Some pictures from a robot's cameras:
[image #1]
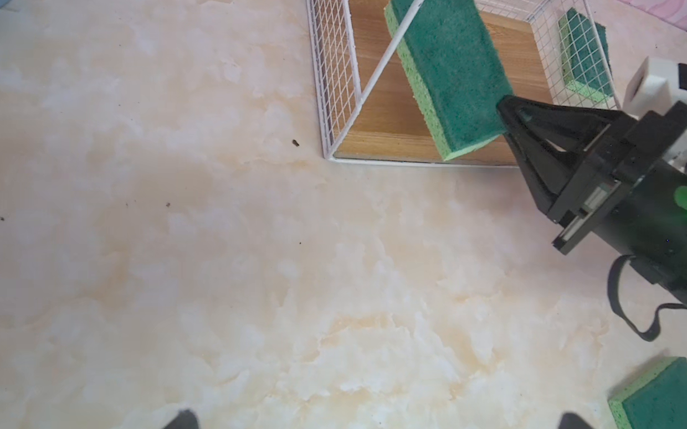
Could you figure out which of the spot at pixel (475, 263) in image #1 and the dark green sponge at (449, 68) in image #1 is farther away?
The farther one is the spot at pixel (475, 263) in image #1.
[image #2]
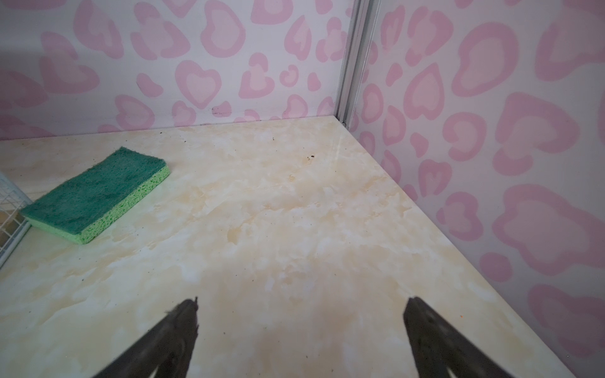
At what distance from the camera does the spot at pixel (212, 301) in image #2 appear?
18.4 centimeters, roughly.
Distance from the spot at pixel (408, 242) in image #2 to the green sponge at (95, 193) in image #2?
Around 35.6 centimeters, point to point.
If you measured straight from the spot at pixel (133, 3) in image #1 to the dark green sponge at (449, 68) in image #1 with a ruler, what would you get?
The distance is about 25.7 centimeters.
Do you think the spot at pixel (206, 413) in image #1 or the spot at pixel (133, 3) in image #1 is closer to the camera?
Should be the spot at pixel (206, 413) in image #1.
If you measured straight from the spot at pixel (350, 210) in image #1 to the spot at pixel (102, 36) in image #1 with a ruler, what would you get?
About 22.4 centimeters apart.
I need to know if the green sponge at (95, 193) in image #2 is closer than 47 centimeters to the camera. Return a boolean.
True
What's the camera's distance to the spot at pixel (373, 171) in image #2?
Its depth is about 34.4 centimeters.
